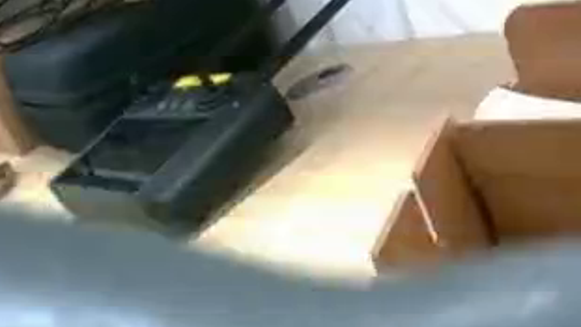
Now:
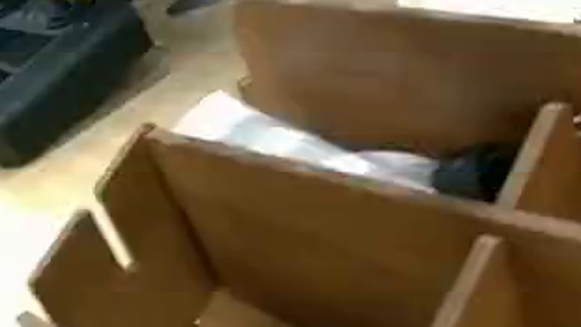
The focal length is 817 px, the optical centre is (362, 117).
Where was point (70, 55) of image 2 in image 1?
[230, 126]
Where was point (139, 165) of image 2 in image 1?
[444, 153]
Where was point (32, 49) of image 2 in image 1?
[187, 131]
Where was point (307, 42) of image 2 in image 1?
out of view
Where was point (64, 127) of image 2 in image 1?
[223, 200]
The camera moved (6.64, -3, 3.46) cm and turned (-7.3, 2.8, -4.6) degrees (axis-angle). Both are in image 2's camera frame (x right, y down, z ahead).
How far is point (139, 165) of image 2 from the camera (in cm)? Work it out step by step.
Same point in image 1: (444, 153)
Lens distortion: small
Corrected for the turn = (444, 153) rotated by (7.3, -2.8, 4.6) degrees = (405, 54)
Parallax in x = 405 - 139 = 266 px
Pixels from centre = 405 - 362 = 43 px
Depth = (focal length * move right - pixels from centre * move ahead) / parallax = (817 * 6.64 - 43 * 3.46) / 266 = (5424.88 - 148.78) / 266 = 5276.1 / 266 = 19.8 cm
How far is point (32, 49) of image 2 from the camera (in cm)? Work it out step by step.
Same point in image 1: (187, 131)
Lens distortion: small
Corrected for the turn = (187, 131) rotated by (7.3, -2.8, 4.6) degrees = (147, 10)
Parallax in x = 147 - 32 = 115 px
Pixels from centre = 147 - 362 = -215 px
Depth = (focal length * move right - pixels from centre * move ahead) / parallax = (817 * 6.64 - (-215) * 3.46) / 115 = (5424.88 - (-743.9)) / 115 = 6168.78 / 115 = 53.6 cm
